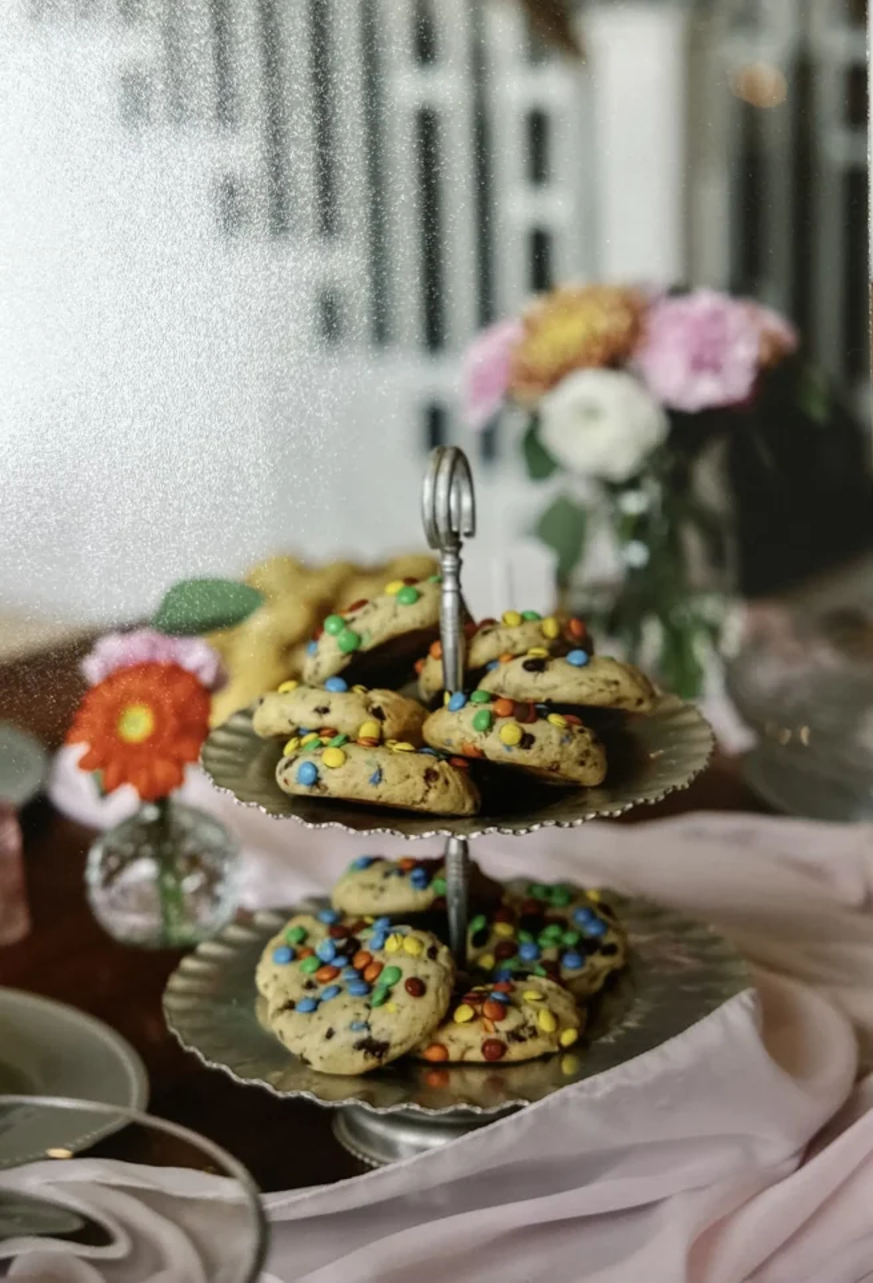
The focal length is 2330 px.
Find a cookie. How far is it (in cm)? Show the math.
Location: (377, 775)
Endpoints: (279, 764), (476, 788)
Span in pixels = √((476 − 279)² + (788 − 764)²) = 198 px
Physical span ≈ 8.5 cm
Depth = focal length × physical span / span in pixels = 2330 × 8.5 / 198 = 100.0 cm
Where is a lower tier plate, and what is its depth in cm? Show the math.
Location: (448, 1092)
Endpoints: (176, 1036), (748, 984)
Span in pixels = √((748 − 176)² + (1036 − 984)²) = 574 px
Physical span ≈ 26.7 cm
Depth = focal length × physical span / span in pixels = 2330 × 26.7 / 574 = 108.4 cm
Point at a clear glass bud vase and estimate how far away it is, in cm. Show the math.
Location: (163, 876)
Endpoints: (91, 904), (237, 848)
Span in pixels = √((237 − 91)² + (904 − 848)²) = 156 px
Physical span ≈ 8.3 cm
Depth = focal length × physical span / span in pixels = 2330 × 8.3 / 156 = 124.0 cm
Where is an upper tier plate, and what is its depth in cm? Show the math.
Location: (560, 807)
Endpoints: (216, 787), (704, 767)
Span in pixels = √((704 − 216)² + (787 − 767)²) = 488 px
Physical span ≈ 21.8 cm
Depth = focal length × physical span / span in pixels = 2330 × 21.8 / 488 = 104.1 cm
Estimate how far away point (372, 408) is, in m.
1.271
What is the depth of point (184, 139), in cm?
113.5
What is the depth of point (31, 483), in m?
1.137
